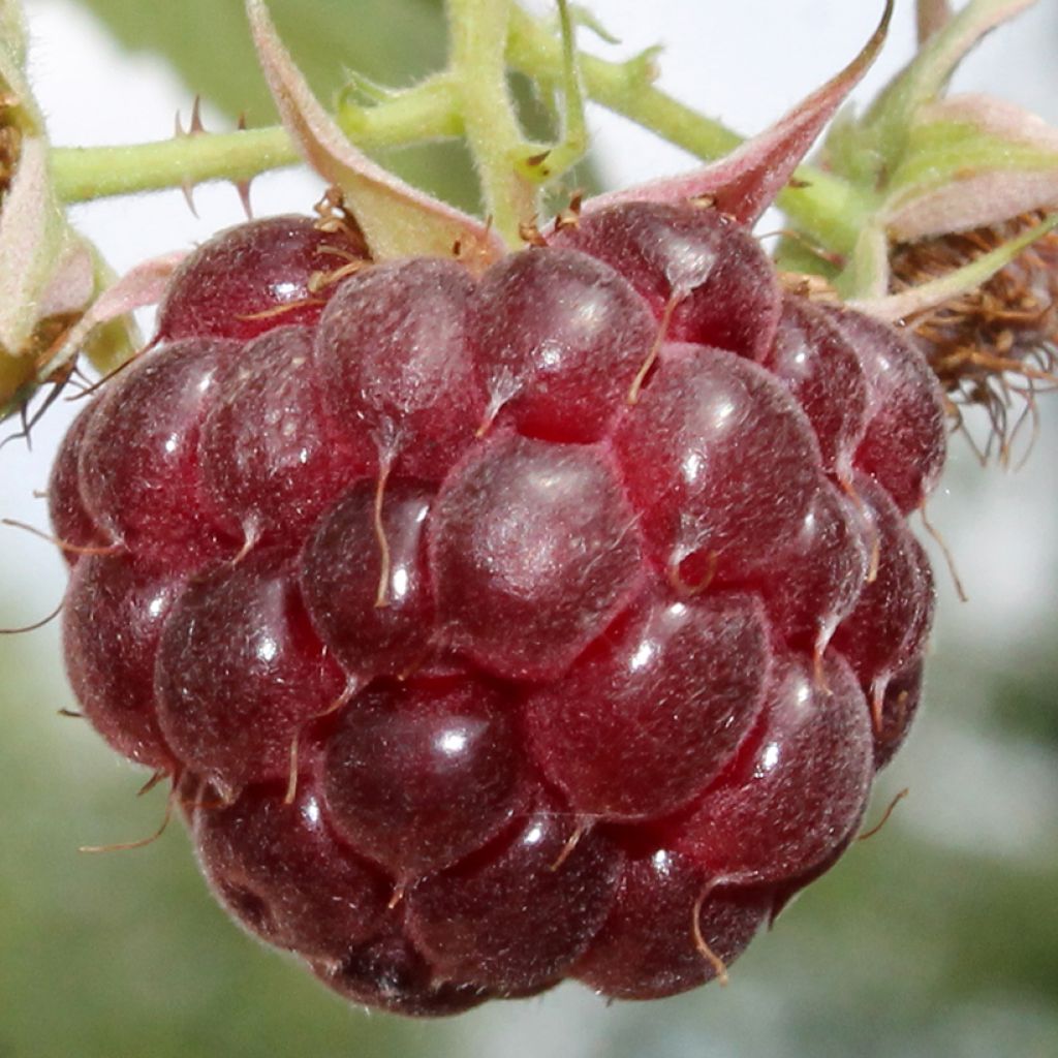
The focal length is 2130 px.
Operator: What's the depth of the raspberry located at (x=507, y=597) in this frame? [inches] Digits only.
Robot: 1.5
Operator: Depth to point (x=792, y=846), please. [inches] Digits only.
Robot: 1.7
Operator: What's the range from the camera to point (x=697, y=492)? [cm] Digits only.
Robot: 3.9
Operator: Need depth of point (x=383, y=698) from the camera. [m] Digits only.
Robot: 0.040
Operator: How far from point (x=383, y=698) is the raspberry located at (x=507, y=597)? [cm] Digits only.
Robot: 0.4
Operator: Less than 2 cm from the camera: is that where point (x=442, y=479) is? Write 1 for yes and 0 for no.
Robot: 0
